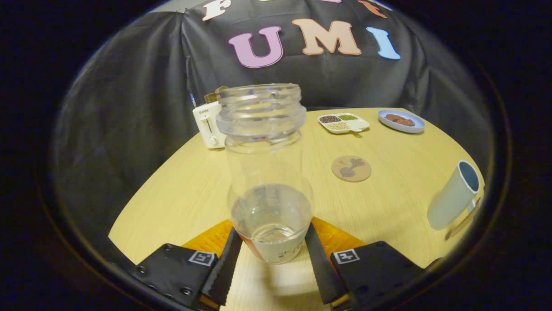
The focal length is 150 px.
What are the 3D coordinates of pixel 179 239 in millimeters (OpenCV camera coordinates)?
(-170, 167, 180)

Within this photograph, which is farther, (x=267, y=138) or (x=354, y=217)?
(x=354, y=217)

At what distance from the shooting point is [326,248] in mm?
81

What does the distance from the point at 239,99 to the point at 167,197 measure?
0.36 m

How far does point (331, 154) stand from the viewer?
32.0 cm

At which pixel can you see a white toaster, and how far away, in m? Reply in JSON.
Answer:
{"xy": [209, 125], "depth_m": 0.399}

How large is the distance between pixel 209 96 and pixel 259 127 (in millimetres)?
459

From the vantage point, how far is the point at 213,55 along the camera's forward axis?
22.35 inches

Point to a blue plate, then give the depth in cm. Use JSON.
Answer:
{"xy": [401, 120], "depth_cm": 40.8}

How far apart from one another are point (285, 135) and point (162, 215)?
1.106 feet

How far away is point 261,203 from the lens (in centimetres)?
8.5

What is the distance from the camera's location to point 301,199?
9.1 centimetres

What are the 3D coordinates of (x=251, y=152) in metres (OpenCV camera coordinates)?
(-0.012, -0.002, 0.070)

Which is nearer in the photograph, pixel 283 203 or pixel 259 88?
pixel 259 88

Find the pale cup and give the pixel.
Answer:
(453, 196)

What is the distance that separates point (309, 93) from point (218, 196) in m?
0.68

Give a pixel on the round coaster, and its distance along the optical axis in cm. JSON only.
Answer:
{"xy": [351, 168], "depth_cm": 27.1}

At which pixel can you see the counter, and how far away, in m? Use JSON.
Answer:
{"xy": [172, 195], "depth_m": 0.285}

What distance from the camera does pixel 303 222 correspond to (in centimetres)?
9.2

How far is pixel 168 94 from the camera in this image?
57.8 cm

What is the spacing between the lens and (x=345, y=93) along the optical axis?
66.5 cm

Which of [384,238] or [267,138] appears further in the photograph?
[384,238]
